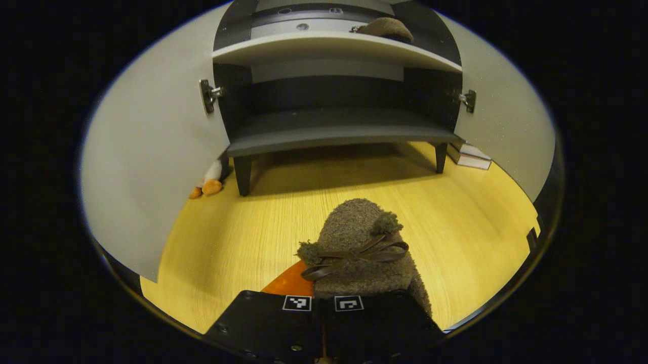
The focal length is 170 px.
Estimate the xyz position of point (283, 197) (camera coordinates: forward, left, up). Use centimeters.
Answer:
(22.9, 5.9, -2.2)

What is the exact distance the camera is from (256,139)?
0.18m

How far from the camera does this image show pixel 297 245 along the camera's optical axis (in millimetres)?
170

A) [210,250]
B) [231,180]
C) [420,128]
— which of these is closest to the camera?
[210,250]

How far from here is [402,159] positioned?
11.63 inches

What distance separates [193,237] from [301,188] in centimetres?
19.2

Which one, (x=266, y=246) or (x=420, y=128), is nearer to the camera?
(x=266, y=246)

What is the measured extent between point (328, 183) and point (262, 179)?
0.371 feet

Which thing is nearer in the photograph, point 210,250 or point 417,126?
point 210,250

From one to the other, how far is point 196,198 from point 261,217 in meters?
0.15

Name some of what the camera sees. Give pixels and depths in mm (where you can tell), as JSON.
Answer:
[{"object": "open shoe cabinet", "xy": [334, 134], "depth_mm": 181}, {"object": "fuzzy bow slipper", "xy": [362, 252]}, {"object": "worktop", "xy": [242, 228], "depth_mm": 187}]

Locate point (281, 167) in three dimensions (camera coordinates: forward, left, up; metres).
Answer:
(0.286, 0.077, 0.036)

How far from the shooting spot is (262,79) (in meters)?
0.28

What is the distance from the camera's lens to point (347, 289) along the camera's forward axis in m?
0.07

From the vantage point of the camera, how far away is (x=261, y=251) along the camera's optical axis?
163 mm

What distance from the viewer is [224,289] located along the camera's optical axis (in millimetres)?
117

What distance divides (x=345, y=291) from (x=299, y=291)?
0.03 meters

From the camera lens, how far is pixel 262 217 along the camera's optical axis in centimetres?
20.2
